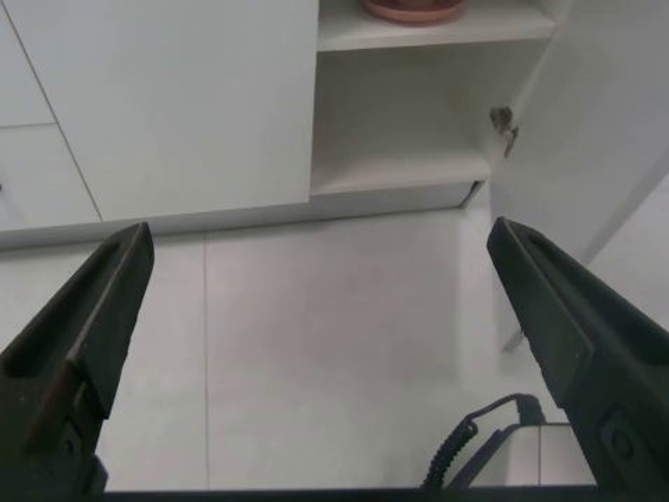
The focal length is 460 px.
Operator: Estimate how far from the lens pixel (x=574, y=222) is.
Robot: 76.7cm
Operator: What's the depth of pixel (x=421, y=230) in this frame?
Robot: 99.7cm
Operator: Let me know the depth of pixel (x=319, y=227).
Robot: 97.3cm
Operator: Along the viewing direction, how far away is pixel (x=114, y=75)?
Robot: 60.5cm
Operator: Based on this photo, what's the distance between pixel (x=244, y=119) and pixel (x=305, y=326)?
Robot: 37.2cm
